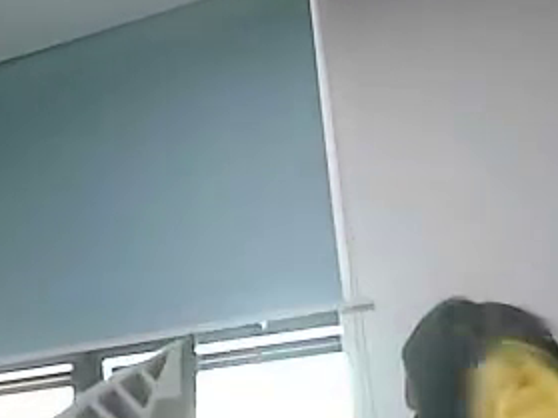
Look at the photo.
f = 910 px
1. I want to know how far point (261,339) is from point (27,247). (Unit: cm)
About 90.2 centimetres.
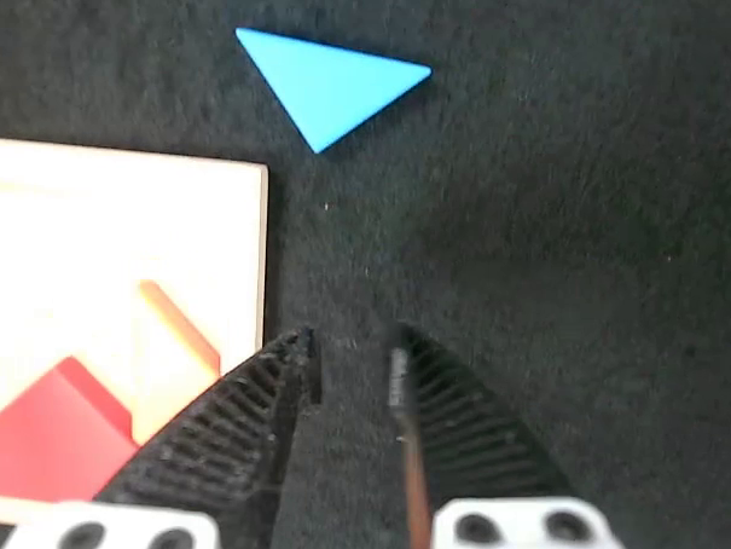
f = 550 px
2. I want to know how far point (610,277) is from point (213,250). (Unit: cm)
About 11.0 centimetres.
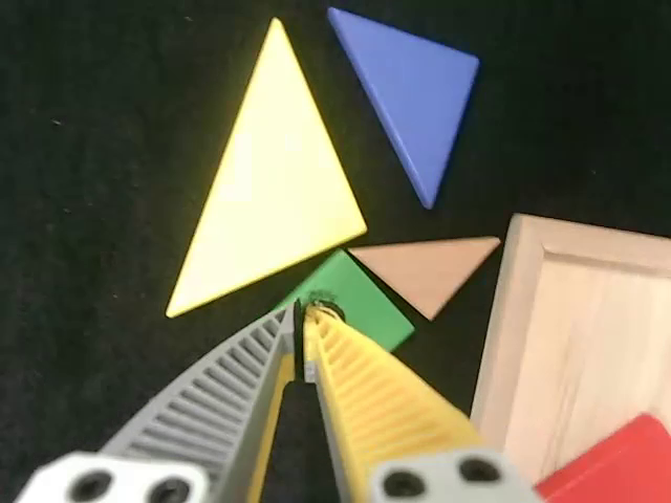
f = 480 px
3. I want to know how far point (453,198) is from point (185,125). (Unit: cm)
About 8.9 centimetres.
